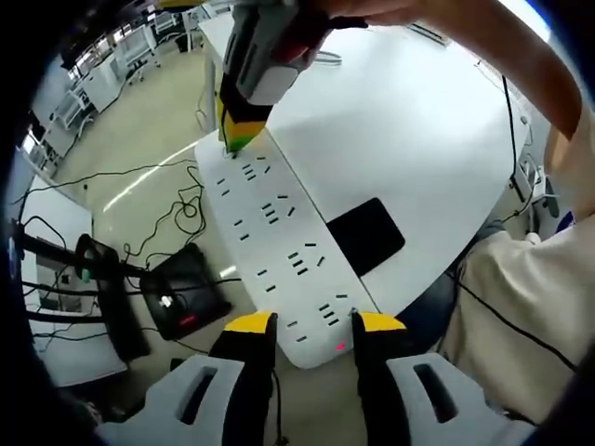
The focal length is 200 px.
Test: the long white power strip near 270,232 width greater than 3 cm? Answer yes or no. yes
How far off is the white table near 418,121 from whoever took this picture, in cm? 21.2 cm.
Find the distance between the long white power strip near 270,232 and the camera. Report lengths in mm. Roughly 137 mm from the viewpoint.
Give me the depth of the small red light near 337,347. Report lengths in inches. Maybe 4.6 in.
